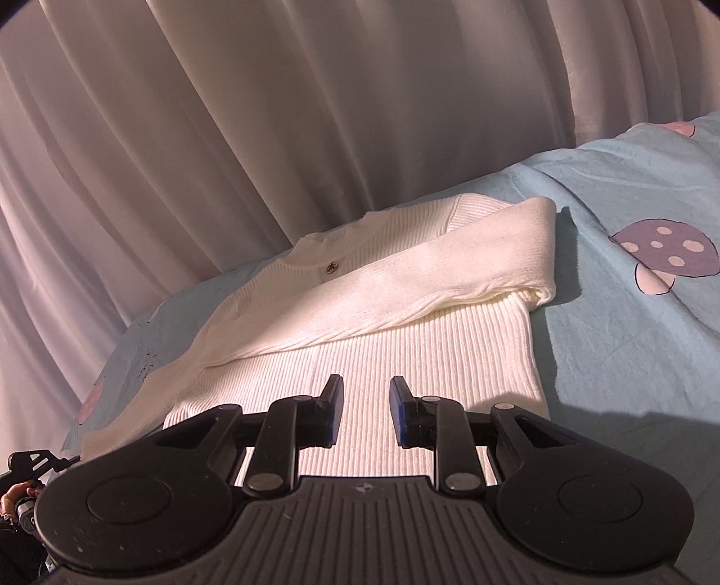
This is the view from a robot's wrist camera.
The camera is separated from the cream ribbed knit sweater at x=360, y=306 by 301 mm.
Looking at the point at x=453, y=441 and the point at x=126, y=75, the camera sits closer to the point at x=453, y=441.
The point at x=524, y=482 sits 54 mm from the camera.
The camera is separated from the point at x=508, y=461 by 70 mm.
